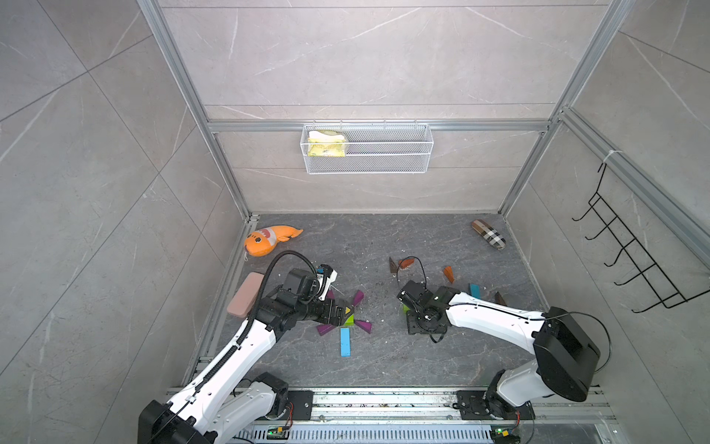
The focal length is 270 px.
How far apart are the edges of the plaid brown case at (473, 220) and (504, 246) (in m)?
0.16
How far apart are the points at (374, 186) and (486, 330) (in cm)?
76.1
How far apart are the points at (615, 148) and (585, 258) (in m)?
0.32
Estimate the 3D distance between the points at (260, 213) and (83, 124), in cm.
72.9
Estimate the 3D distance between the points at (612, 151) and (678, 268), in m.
0.32
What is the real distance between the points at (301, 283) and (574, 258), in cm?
87.6
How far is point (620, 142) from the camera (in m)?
0.72
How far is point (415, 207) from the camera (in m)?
1.25
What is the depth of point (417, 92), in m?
0.86
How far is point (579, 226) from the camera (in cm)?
85.8
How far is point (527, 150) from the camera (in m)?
1.04
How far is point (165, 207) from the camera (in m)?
0.76
